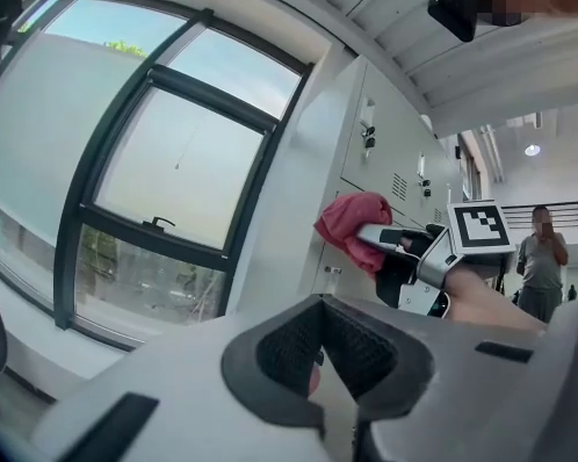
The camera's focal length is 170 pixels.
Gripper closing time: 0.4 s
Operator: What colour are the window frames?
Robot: The window frames are black.
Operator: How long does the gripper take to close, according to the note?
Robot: The gripper takes 0.4 s to close.
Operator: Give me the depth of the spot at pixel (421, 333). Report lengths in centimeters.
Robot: approximately 5.6 centimetres
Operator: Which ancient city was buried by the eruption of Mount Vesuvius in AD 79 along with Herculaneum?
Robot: Pompeii was buried along with Herculaneum in that eruption.
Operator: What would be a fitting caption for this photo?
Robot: A gripper's view of a second gripper holding a cloth up to a row of lockers beside a window.
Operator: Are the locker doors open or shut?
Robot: The locker doors are shut.
